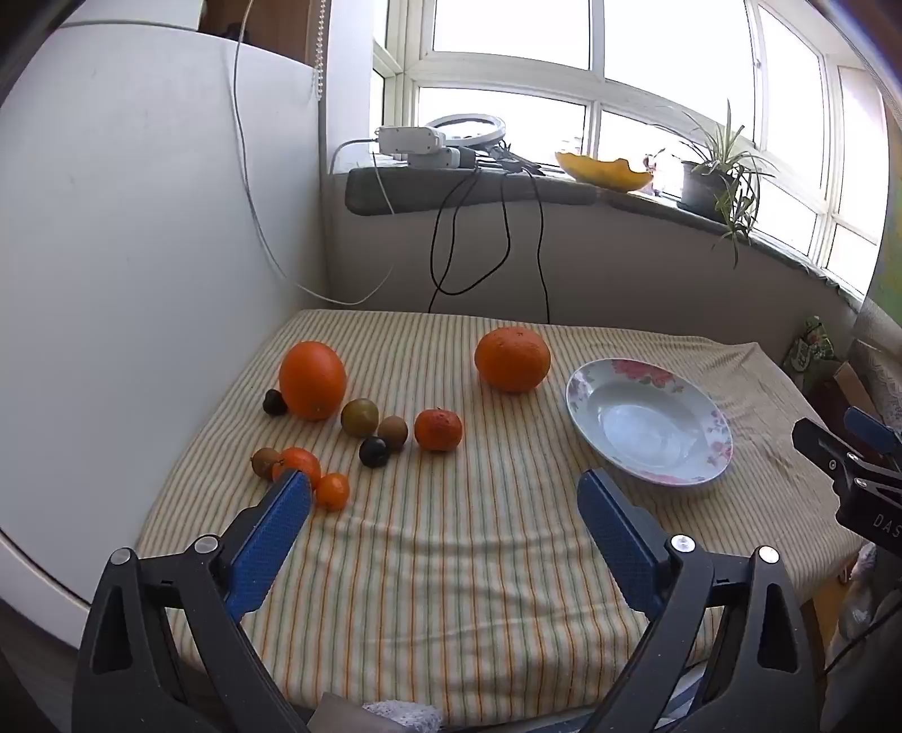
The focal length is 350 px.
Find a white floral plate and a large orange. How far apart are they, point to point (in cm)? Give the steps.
White floral plate: pixel (653, 423), depth ≈ 29.8 cm
Large orange: pixel (512, 357), depth ≈ 31.5 cm
Difference in the image plane ≈ 16.0 cm
Depth difference = 31.5 - 29.8 = 1.7 cm
Straight-line distance = √(difference in the image plane² + depth difference²) = √(16.0² + 1.7²) = 16.1 cm
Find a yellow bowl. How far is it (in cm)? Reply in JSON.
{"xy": [609, 174], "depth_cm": 46.5}
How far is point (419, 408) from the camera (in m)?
0.322
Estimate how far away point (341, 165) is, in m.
0.515
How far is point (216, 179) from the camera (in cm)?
25.3
